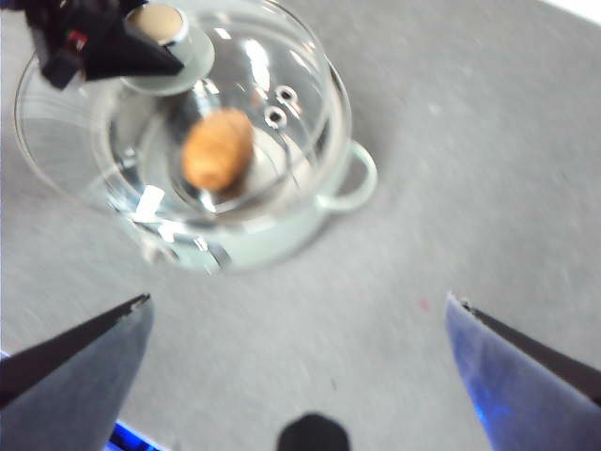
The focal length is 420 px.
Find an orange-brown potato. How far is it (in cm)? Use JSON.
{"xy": [217, 149], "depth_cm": 40.9}
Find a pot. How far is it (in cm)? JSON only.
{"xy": [319, 211], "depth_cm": 41.2}
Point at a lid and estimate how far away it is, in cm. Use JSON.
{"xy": [300, 66], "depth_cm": 42.9}
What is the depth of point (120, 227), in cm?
48.4
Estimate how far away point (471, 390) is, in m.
0.101
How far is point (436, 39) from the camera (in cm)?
61.2
